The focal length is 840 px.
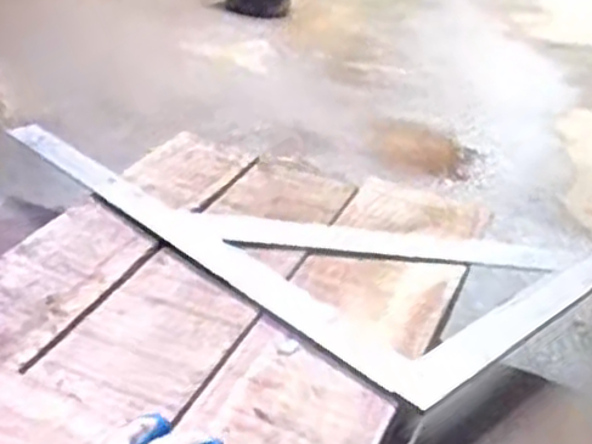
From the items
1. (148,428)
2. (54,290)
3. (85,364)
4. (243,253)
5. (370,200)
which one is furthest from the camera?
(370,200)

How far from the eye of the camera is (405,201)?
0.936m

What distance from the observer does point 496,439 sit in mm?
679

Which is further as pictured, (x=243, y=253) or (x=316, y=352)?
(x=243, y=253)

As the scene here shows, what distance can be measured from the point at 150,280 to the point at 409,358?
9.35 inches

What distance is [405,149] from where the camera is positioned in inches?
92.93

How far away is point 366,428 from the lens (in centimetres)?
62.4

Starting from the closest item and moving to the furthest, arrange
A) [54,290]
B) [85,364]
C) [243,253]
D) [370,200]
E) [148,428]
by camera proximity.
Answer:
[148,428], [85,364], [54,290], [243,253], [370,200]

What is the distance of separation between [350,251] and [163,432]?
1.197 feet

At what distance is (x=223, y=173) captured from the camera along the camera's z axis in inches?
37.20

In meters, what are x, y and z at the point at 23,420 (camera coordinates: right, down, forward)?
(-0.177, 0.129, 0.540)

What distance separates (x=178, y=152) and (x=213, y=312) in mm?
305

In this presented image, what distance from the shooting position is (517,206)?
217.9cm

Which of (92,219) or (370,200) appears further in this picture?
(370,200)

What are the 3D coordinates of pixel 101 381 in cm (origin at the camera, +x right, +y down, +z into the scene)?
(-14.9, 12.2, 64.0)

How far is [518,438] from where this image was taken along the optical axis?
680 millimetres

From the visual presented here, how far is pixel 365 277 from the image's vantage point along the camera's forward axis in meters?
0.805

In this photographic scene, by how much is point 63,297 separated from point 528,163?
6.151 ft

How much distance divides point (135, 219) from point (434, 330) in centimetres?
30.9

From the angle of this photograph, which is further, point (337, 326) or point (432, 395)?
point (337, 326)

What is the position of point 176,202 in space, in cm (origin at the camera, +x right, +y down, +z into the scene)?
(-12.4, -2.0, 87.5)

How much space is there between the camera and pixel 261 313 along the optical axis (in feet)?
2.385

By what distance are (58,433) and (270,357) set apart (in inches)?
7.76
